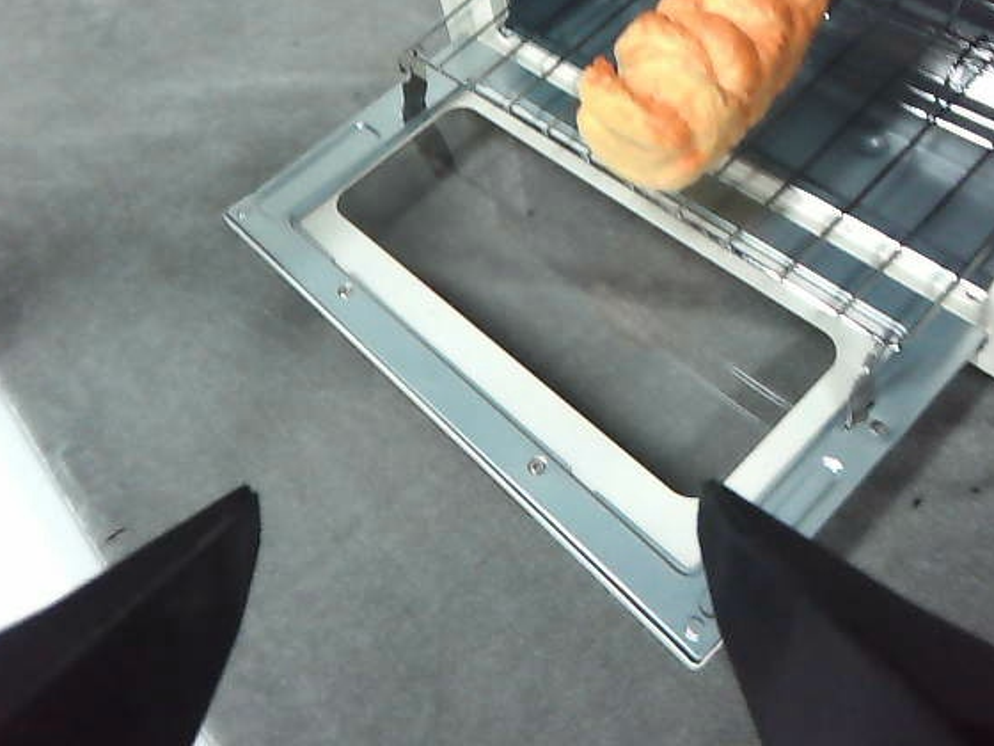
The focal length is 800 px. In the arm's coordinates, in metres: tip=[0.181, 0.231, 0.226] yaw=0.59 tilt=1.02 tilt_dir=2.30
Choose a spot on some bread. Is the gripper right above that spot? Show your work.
Bread: pixel (705, 61)
Spot straight below the gripper: (601, 739)
Gap right in the image ≈ 0.064 m
Gap up in the image ≈ 0.188 m
Image right, in the arm's axes = (cos(yaw), sin(yaw)) = (cos(0.59), sin(0.59)) = (0.831, 0.556)
Image up, in the arm's axes = (-sin(yaw), cos(yaw)) = (-0.556, 0.831)
Move = gap right × image right + gap up × image up = 0.064 × (0.831, 0.556) + 0.188 × (-0.556, 0.831) = (-0.051, 0.192) m
Goal = tip + move = (0.181, 0.231) + (-0.051, 0.192) = (0.130, 0.423) m
Distance to move = √((-0.051)² + 0.192²) = 0.199 m
Lined up (within 0.02 m)? 0.199 ≥ 0.02, so no
